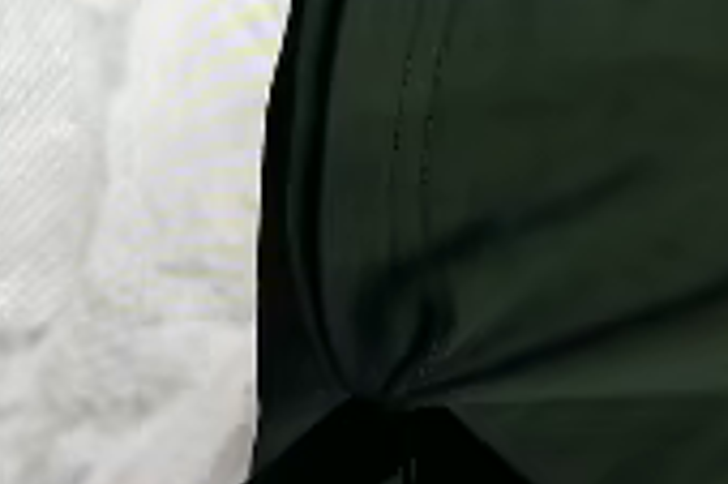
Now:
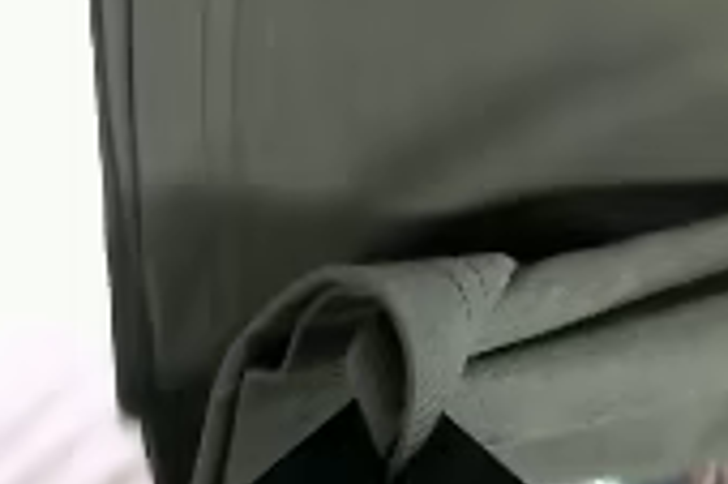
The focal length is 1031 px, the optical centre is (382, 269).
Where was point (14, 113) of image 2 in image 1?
out of view
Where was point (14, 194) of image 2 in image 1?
out of view
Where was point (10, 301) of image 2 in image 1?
out of view
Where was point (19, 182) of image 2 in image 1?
out of view
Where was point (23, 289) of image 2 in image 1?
out of view
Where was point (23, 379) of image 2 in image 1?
out of view
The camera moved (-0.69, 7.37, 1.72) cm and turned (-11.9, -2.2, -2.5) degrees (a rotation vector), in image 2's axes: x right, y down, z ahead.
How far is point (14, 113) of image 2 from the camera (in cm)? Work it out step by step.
Match in image 1: out of view, so can't triangulate
Estimated depth ≈ 20.8 cm
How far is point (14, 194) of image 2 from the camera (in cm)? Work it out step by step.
Match in image 1: out of view, so can't triangulate
Estimated depth ≈ 21.6 cm
